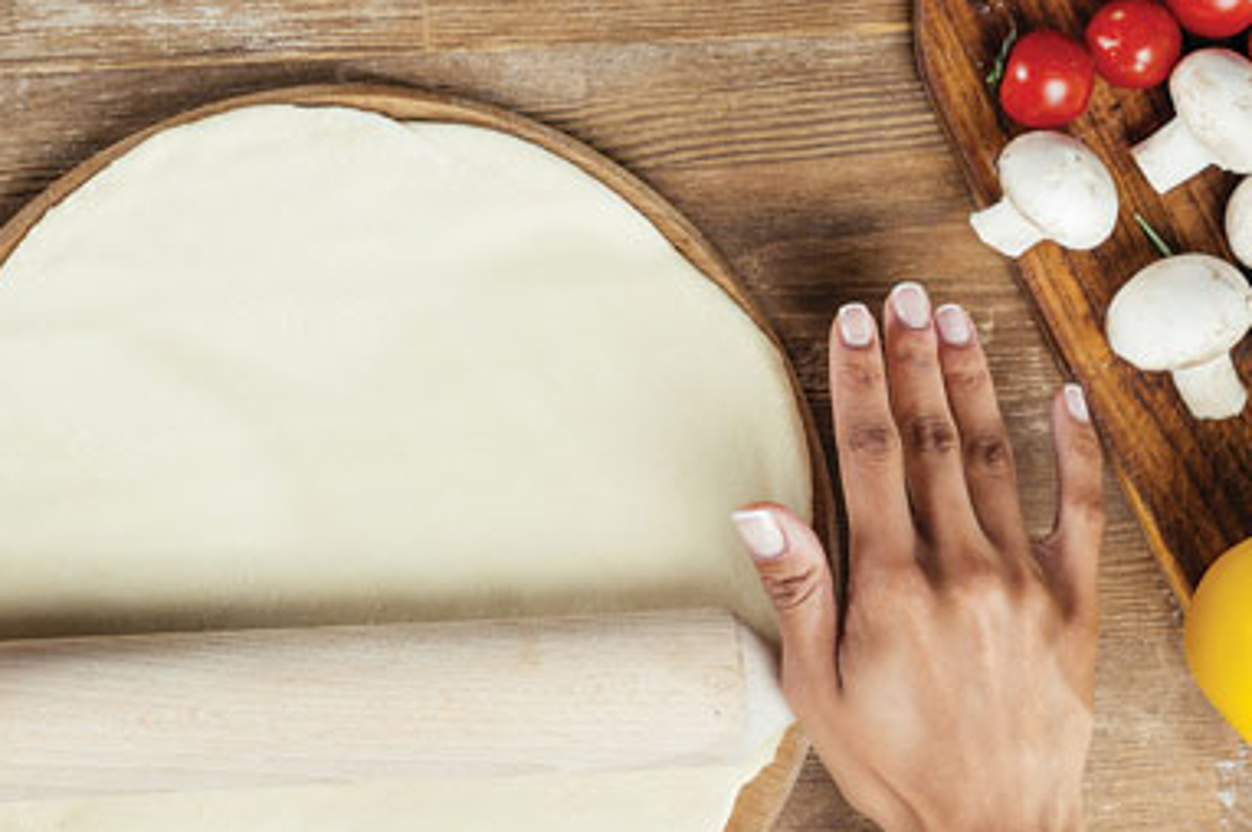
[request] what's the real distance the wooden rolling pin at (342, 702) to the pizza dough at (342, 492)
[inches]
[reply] About 2.6 in.
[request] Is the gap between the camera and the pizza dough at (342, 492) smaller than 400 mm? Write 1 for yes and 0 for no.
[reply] 0
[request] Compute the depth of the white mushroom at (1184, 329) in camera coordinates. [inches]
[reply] About 26.9 in from the camera.
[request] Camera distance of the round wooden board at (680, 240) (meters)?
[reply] 0.704 m, roughly.
